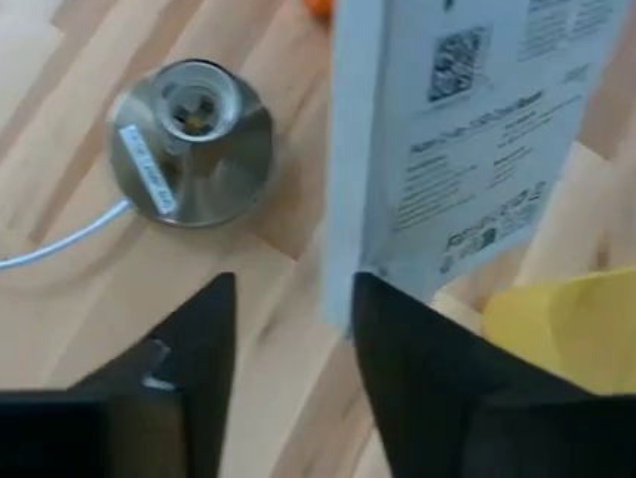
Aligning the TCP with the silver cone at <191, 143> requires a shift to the left.
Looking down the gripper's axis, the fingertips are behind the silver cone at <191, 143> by 119 mm.
